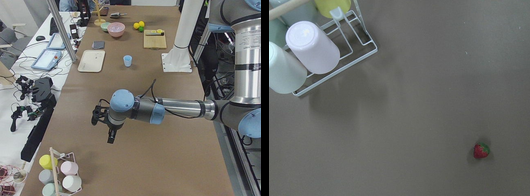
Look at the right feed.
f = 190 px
Prompt: Tell me how far into the scene the cup rack at (x=345, y=66) sits, measured from the camera. Report lengths in inches.
Response: 18.3 inches

Prompt: How far off is pixel (x=414, y=119) from whoever took this picture, in inches?
Response: 17.4 inches

Prompt: State how much farther from the camera pixel (x=379, y=24) is than pixel (x=347, y=171). Report lengths in inches.
Response: 3.3 inches

Prompt: Depth to pixel (x=401, y=171), please. Report lengths in inches.
Response: 16.4 inches

Prompt: Looking at this photo, what's the depth of pixel (x=472, y=37), in inches?
Response: 19.3 inches

Prompt: Based on this photo, what's the distance between the cup rack at (x=345, y=66) and pixel (x=414, y=119), in inches?
Response: 8.3 inches

Prompt: Where along the depth axis is pixel (x=426, y=94), counting from the camera, in inches?
Response: 17.9 inches

